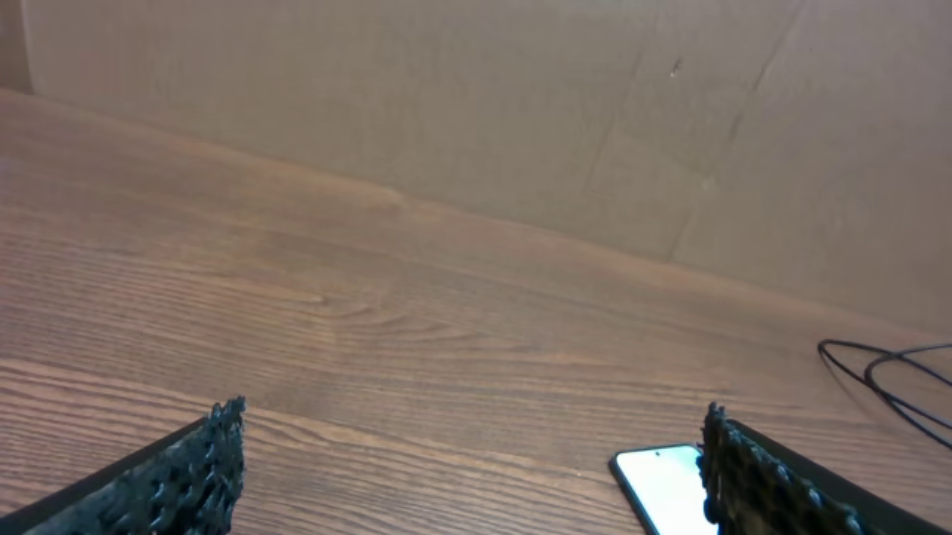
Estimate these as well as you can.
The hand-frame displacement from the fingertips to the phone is 12 cm right, 19 cm down and 16 cm forward.
